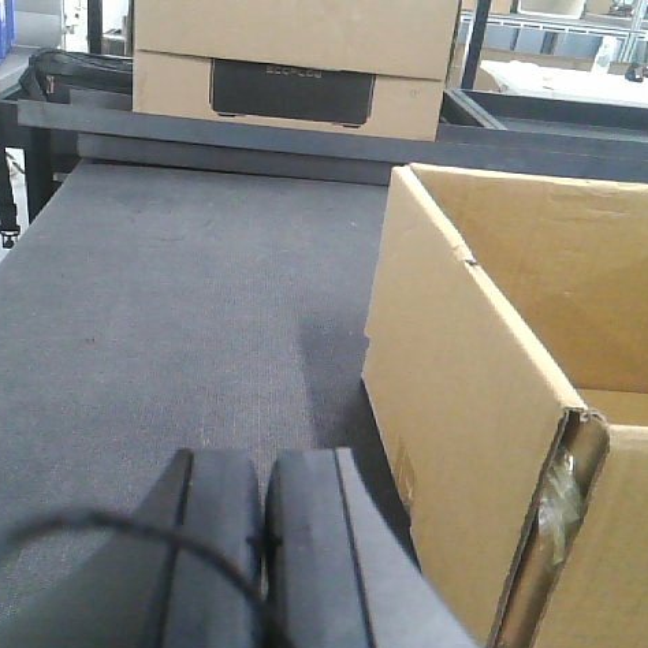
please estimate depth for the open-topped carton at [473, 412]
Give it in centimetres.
about 33.1 cm
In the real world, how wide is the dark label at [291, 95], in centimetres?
about 7.5 cm
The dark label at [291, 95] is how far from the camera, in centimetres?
about 102.2 cm
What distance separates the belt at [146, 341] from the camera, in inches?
about 24.6 in
